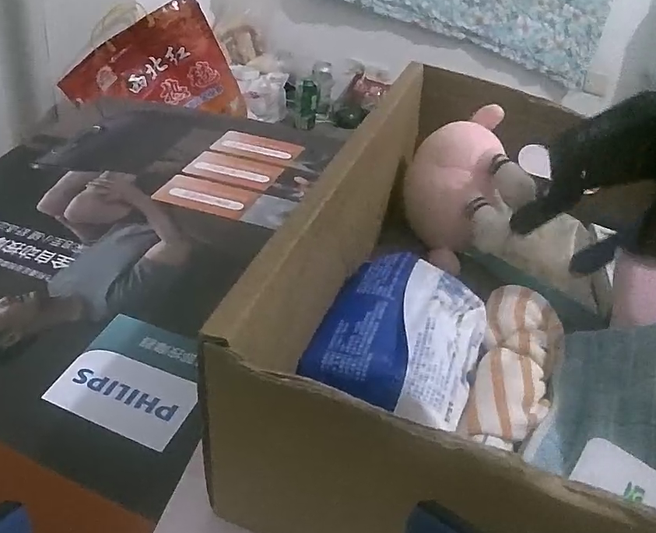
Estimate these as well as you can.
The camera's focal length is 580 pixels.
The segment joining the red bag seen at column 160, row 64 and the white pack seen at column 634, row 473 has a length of 136.4 centimeters.
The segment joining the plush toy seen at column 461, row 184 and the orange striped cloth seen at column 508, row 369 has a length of 14.0 centimeters.
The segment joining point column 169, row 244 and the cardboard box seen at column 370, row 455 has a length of 35.8 centimeters.
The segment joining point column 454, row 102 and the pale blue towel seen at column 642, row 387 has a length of 29.0 centimeters.
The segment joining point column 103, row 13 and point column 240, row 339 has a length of 135.9 centimeters.
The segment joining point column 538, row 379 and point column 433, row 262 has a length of 11.7 centimeters.
